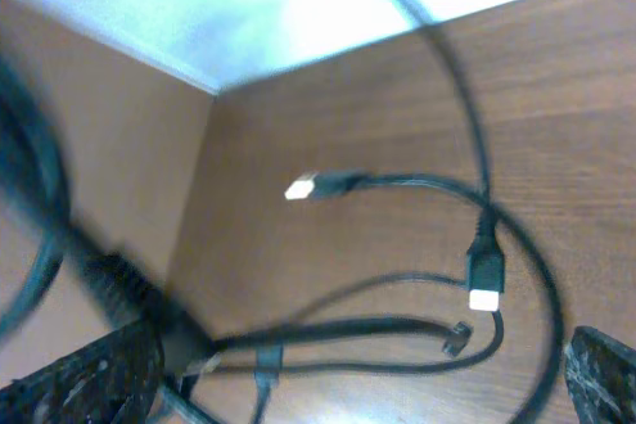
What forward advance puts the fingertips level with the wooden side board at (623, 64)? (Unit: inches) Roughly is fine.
12

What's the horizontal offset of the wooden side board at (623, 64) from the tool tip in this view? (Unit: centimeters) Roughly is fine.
23 to the right

